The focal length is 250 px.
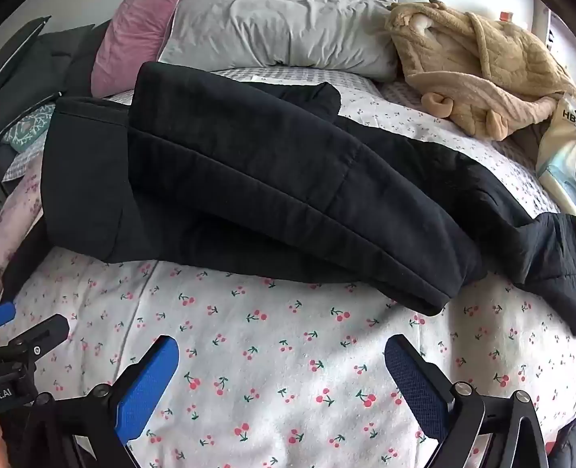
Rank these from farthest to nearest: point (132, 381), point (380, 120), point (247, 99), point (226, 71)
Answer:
point (226, 71) → point (380, 120) → point (247, 99) → point (132, 381)

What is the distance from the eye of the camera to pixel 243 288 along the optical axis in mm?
255

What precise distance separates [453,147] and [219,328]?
483 millimetres

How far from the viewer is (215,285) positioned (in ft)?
0.85

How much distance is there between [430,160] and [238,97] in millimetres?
316

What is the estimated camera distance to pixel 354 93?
0.49 m

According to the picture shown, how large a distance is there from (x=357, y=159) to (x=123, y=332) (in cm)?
29.8

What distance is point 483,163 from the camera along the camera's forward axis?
1.154 ft

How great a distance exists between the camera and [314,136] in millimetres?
157

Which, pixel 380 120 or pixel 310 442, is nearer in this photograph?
pixel 310 442

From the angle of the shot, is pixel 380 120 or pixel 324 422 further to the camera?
pixel 380 120

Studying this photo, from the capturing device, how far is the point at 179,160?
15.5 centimetres

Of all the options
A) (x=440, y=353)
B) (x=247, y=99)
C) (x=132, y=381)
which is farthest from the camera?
(x=440, y=353)

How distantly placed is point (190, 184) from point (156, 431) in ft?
0.74

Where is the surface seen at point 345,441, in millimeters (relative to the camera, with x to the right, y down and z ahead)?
(51, 173, 154)

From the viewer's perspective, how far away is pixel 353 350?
0.674 ft

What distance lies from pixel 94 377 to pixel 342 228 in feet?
1.05

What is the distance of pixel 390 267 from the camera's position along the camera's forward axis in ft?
0.57

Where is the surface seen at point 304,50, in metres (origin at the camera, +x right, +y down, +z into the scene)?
(0.053, -0.579, 0.624)

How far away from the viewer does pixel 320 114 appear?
414mm

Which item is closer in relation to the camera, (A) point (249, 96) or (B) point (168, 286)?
(A) point (249, 96)

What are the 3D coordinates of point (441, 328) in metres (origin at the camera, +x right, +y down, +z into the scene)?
(0.167, 0.097, 0.219)

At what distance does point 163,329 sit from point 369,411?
0.22m
